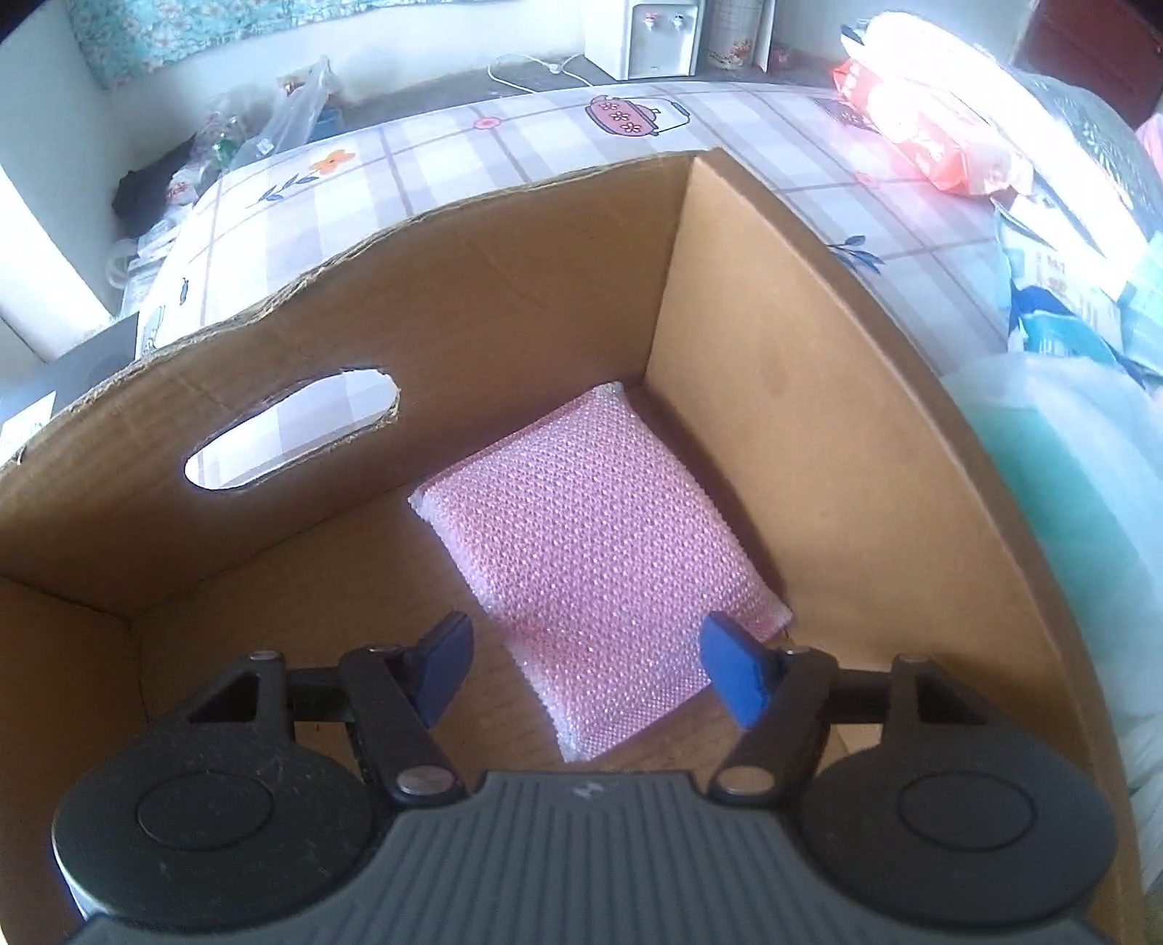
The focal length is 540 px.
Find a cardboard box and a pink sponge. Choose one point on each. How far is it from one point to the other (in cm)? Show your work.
Cardboard box: pixel (668, 277), depth ≈ 16.0 cm
Pink sponge: pixel (587, 543), depth ≈ 16.0 cm
Difference in the image plane ≈ 8.7 cm
Depth difference = 16.0 - 16.0 = 0.0 cm
Total distance = √(difference in the image plane² + depth difference²) = √(8.7² + 0.0²) = 8.7 cm
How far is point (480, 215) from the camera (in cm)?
11.5
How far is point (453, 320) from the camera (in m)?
0.14
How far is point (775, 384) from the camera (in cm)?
13.3
